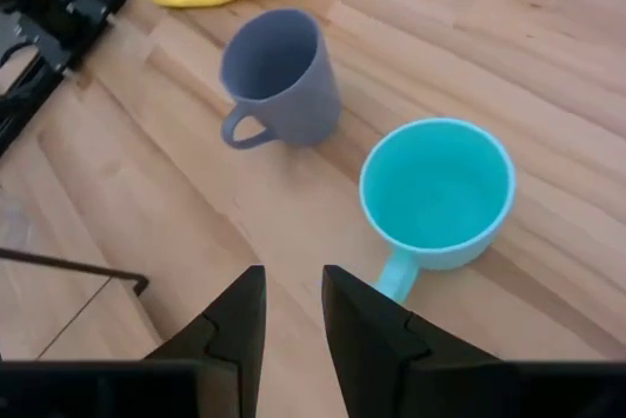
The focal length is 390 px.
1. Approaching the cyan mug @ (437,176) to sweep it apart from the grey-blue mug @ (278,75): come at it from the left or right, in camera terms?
left
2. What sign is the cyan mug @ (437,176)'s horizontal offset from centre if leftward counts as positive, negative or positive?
negative
